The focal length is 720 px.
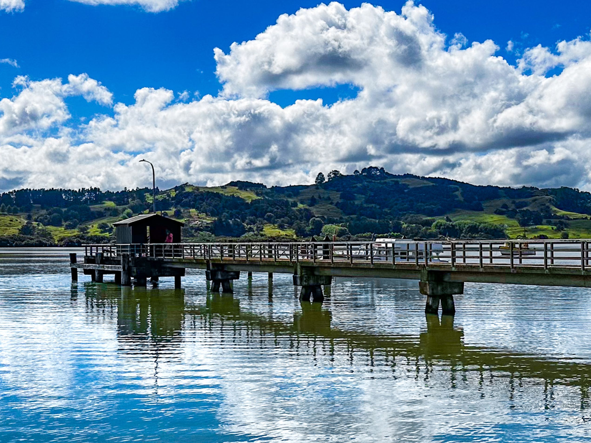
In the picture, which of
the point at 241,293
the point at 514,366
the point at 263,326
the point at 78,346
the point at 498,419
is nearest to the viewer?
the point at 498,419

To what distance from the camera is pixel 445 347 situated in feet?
93.8

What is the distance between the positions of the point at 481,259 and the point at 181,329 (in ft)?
47.6

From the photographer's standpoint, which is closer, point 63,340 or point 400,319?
point 63,340

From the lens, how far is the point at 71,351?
27.6m

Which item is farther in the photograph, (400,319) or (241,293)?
(241,293)

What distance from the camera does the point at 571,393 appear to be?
19.7 meters

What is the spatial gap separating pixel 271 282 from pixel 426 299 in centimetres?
2301

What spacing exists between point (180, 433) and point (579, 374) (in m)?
13.0

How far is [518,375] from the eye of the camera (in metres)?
22.4

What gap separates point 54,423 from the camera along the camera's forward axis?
16.6m

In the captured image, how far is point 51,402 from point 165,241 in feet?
162

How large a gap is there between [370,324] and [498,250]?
288 inches

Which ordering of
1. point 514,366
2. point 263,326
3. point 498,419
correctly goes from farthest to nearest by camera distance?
point 263,326
point 514,366
point 498,419

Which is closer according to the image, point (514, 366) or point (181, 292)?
point (514, 366)

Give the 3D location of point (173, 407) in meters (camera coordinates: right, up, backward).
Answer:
(-3.10, -4.75, -18.07)

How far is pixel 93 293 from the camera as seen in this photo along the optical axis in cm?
5648

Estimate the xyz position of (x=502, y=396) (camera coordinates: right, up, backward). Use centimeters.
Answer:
(551, -469, -1944)

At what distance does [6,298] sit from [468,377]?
3933 centimetres

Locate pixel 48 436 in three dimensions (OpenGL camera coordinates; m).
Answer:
(-5.46, -4.75, -15.50)

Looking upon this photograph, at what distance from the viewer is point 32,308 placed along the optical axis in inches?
1737

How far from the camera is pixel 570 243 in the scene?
3369 centimetres

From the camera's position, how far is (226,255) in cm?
5724
